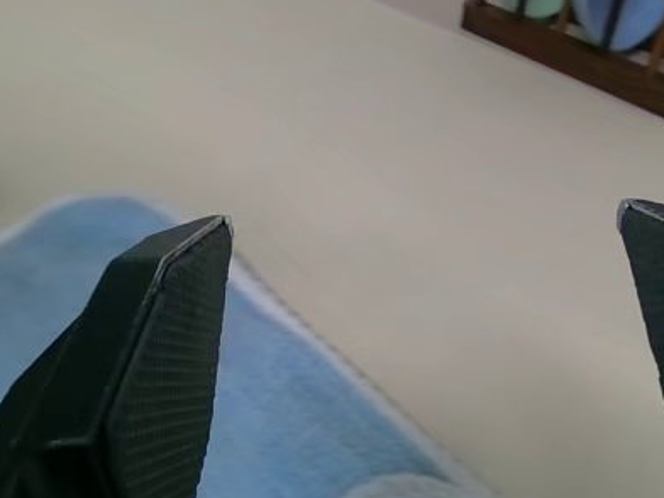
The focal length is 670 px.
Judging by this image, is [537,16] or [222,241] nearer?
[222,241]

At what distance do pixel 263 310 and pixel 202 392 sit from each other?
0.158 m

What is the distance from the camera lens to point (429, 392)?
0.740ft

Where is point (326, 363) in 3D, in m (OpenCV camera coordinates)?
(-0.002, 0.038, 0.227)

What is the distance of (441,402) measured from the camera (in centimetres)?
22.2

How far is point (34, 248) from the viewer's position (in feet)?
0.873

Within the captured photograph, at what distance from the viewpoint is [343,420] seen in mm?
211

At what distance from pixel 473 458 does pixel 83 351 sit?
16.2 cm

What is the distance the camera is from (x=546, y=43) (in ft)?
1.510

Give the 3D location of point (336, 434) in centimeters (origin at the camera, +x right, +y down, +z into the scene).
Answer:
(0.1, 5.6, 20.7)

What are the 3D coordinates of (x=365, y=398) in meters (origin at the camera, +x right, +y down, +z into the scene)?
(0.011, 0.048, 0.219)

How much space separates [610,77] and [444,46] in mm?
120

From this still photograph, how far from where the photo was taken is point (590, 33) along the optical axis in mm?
432

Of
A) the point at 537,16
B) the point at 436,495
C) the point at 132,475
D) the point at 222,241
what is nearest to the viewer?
the point at 132,475

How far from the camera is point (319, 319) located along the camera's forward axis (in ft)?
0.822

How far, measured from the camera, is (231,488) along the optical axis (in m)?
0.192

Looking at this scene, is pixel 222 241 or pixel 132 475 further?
pixel 222 241

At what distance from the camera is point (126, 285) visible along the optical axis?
7.5 centimetres

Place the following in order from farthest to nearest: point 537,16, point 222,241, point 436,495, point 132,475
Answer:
1. point 537,16
2. point 436,495
3. point 222,241
4. point 132,475

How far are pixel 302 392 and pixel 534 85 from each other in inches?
12.04

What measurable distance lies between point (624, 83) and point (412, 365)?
29.4 cm
